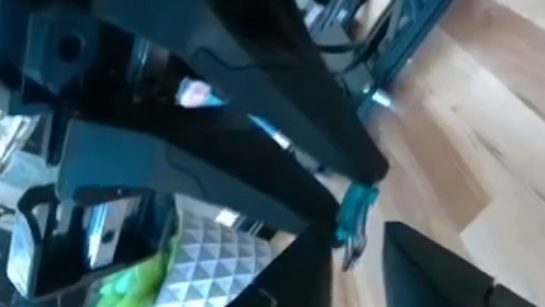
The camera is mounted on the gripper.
Q: Can you estimate how far point (15, 17) is from point (349, 27), in cm? Digits only.
A: 41.9
Q: Estimate the camera's range to point (257, 171). [cm] Digits only.
A: 13.9
Q: Note to self: check how much farther point (36, 34) is from the camera than point (284, 96). [cm] Digits only.
A: 2.3
Q: Please identify which of point (15, 17) and point (325, 156) is nearest the camera.
A: point (325, 156)
Q: How much distance lies between point (325, 156) and point (284, 96), point to point, in cm? Digits only.
A: 1.9
Q: Find the depth of point (349, 27). [cm] Digits only.
A: 52.1
Q: So how far away from us is point (367, 71) in this picture, in cm? Digits only.
A: 47.2
